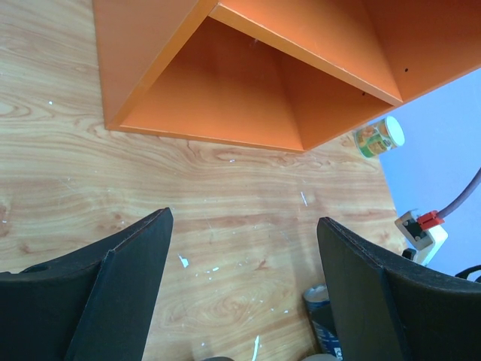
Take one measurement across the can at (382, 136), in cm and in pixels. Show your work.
Actual size: about 10.9 cm
Edges: (357, 147), (401, 128)
Size in the image = sqrt((401 - 357)^2 + (147 - 128)^2) = 48 px
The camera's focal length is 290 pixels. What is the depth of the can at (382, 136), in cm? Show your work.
Depth = focal length * actual size / size in the image = 290 * 10.9 / 48 = 65.9 cm
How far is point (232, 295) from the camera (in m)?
0.346
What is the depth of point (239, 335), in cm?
33.4
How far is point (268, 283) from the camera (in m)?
0.388
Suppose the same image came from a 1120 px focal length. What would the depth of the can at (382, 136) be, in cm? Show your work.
Depth = focal length * actual size / size in the image = 1120 * 10.9 / 48 = 254.3 cm
